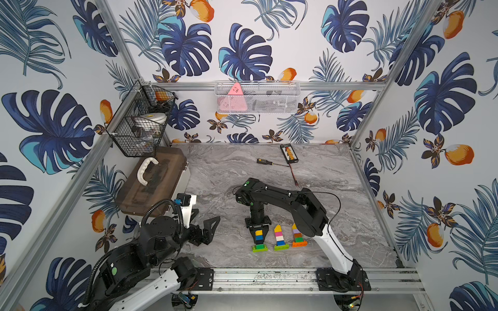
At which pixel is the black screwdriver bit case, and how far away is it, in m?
(290, 156), 1.148 m
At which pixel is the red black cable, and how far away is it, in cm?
(291, 168), 111.1 cm
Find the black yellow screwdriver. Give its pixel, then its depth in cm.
(259, 160), 111.7 cm
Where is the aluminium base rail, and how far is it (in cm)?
(251, 280), 77.2 cm
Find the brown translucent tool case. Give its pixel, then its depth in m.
(155, 178), 0.841 m
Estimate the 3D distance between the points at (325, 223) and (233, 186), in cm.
53.9
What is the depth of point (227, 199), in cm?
98.8
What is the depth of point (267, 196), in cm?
65.1
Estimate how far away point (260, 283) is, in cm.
75.7
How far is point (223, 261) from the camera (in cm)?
80.8
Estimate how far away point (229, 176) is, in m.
1.079
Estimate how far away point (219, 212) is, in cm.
94.5
